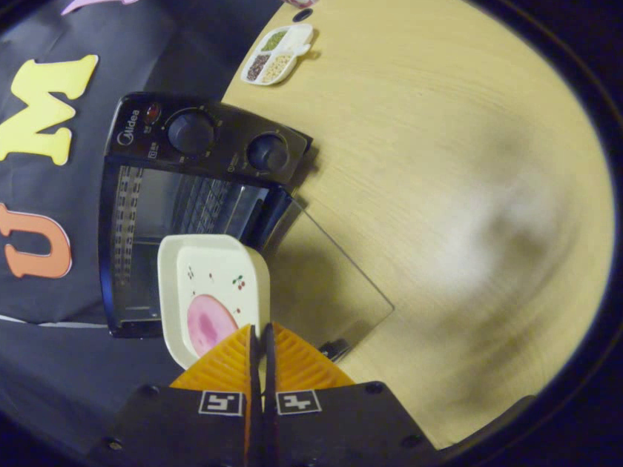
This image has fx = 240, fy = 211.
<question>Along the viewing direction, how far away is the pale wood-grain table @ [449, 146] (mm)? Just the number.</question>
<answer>162</answer>
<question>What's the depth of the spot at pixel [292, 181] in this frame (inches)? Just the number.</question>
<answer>11.1</answer>
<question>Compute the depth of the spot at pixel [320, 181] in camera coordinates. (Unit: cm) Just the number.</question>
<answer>25.5</answer>
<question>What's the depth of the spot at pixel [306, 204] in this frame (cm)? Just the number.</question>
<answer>26.8</answer>
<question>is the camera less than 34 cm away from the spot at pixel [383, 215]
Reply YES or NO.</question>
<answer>YES</answer>
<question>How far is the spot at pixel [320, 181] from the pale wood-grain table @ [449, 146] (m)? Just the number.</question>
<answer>0.145</answer>
